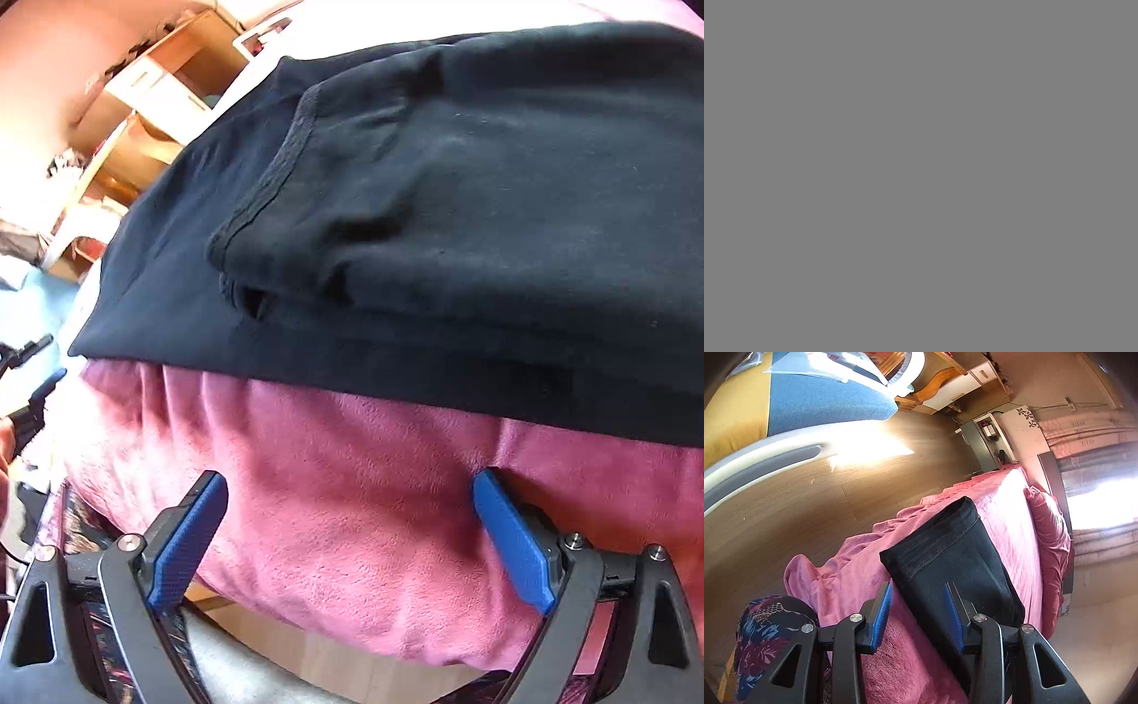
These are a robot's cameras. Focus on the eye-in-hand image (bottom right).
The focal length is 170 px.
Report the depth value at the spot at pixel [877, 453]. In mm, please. The distance between the lens and the spot at pixel [877, 453] is 737 millimeters.
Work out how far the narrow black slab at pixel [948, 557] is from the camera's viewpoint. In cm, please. The narrow black slab at pixel [948, 557] sits 19.0 centimeters from the camera.
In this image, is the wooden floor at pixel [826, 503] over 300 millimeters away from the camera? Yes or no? Yes
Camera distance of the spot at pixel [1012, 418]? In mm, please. The spot at pixel [1012, 418] has a depth from the camera of 1169 millimeters.
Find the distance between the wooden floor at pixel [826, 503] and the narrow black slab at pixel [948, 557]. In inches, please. Going straight from the wooden floor at pixel [826, 503] to the narrow black slab at pixel [948, 557] covers 21.2 inches.
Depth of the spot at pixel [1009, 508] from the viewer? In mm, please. The camera is separated from the spot at pixel [1009, 508] by 505 millimeters.
